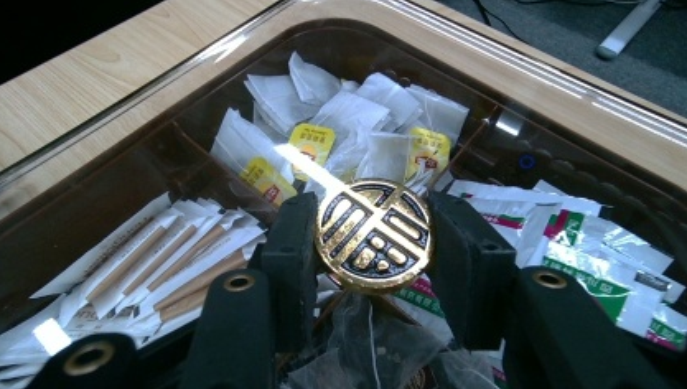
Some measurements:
Input: Where along the depth axis is the spot at (605, 157), counting from the camera (metres)? Use a full sentence.
Output: Judging by eye, the spot at (605, 157) is 0.179 m from the camera.
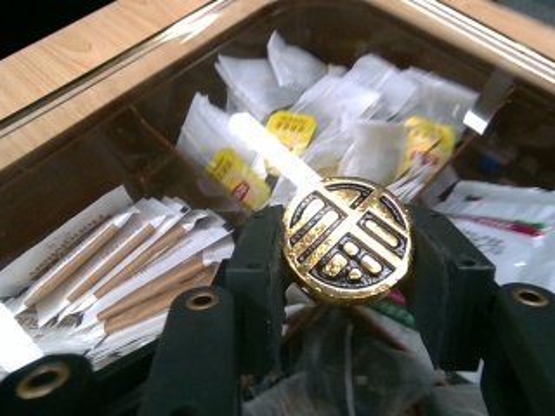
Input: Where along the depth axis is the spot at (212, 252), counting from the camera (metres)? Use a full sentence.
Output: Judging by eye, the spot at (212, 252) is 0.155 m from the camera.
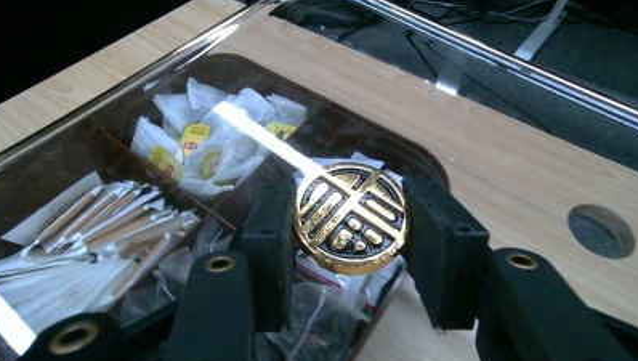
Input: Where along the depth axis is the spot at (84, 89), counting from the camera (metres)? Use a full sentence.
Output: Judging by eye, the spot at (84, 89) is 0.379 m from the camera.
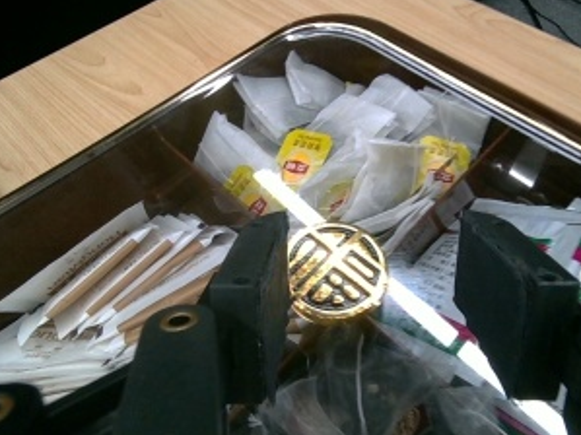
Input: Where along the depth axis is the tray near (510, 105), counting from the camera (metres)? Use a full sentence.
Output: Judging by eye, the tray near (510, 105) is 0.192 m from the camera.
